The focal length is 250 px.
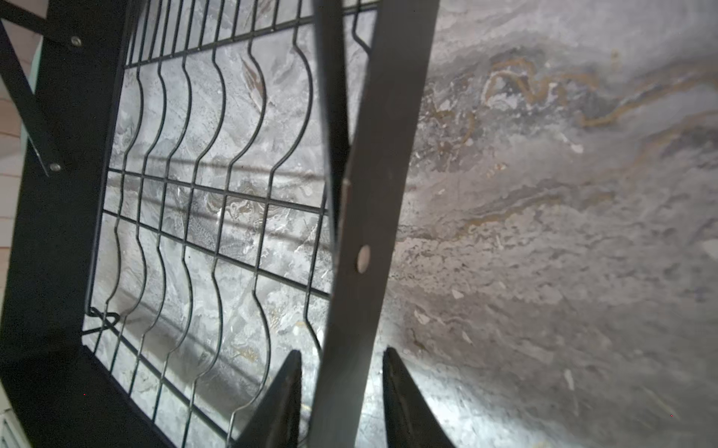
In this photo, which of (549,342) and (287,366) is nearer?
(287,366)

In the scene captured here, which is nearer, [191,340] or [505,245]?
[505,245]

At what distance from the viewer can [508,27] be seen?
0.11m

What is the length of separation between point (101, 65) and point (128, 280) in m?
0.18

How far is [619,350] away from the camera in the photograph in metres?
0.09

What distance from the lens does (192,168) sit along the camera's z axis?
207 millimetres

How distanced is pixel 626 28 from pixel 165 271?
0.31 meters

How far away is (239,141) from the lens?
18.3cm

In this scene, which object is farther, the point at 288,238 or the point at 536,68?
the point at 288,238

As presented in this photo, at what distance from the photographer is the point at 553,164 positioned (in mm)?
98

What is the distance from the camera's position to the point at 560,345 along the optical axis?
94 millimetres

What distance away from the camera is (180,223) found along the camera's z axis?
21.2cm

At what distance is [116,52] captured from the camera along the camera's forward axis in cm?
21.6

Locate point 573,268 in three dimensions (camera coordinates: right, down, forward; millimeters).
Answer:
(87, 17, 94)

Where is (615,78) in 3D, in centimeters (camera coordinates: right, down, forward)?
(10.0, -4.8, 9.1)

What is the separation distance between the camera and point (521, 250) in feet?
0.33

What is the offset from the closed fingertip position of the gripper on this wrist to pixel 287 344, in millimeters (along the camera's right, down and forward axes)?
(-32, 21, 60)

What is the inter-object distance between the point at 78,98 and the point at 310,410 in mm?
286

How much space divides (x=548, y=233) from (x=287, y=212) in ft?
0.43

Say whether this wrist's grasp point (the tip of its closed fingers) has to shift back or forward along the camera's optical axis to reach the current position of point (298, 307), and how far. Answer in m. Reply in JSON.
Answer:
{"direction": "forward", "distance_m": 0.058}

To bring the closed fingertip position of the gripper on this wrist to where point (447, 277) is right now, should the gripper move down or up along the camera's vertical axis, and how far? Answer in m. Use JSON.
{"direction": "up", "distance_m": 0.026}

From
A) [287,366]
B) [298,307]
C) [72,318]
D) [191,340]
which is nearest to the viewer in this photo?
[287,366]

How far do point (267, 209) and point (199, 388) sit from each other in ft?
0.47

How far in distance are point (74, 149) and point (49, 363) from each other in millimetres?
171

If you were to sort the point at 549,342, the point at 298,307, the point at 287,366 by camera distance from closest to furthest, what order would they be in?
1. the point at 287,366
2. the point at 549,342
3. the point at 298,307

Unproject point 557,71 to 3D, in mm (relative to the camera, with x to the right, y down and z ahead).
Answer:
(85, -55, 99)

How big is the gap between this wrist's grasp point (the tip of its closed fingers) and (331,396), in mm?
17
